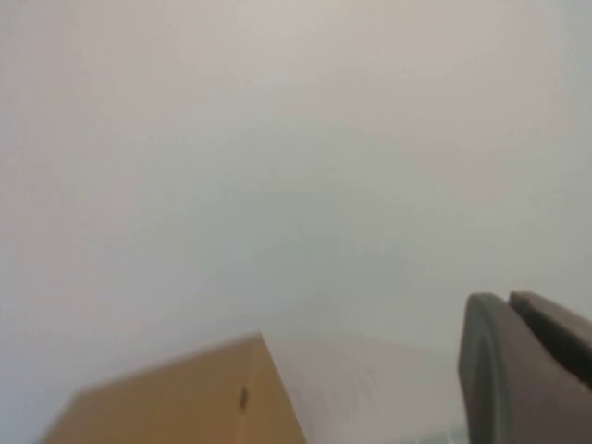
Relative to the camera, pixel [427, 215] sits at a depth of 799 mm.
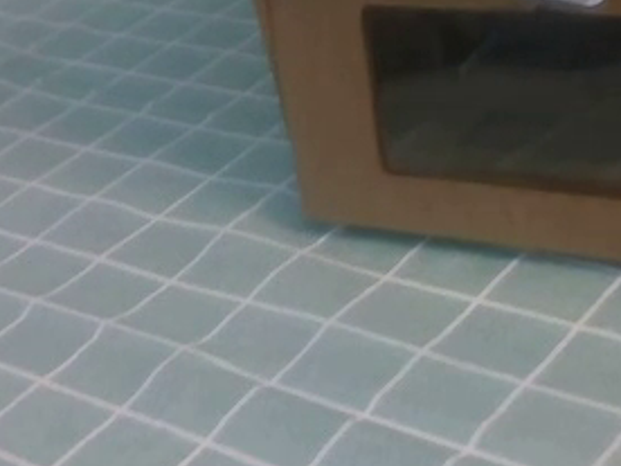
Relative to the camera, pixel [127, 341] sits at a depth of 595 mm.
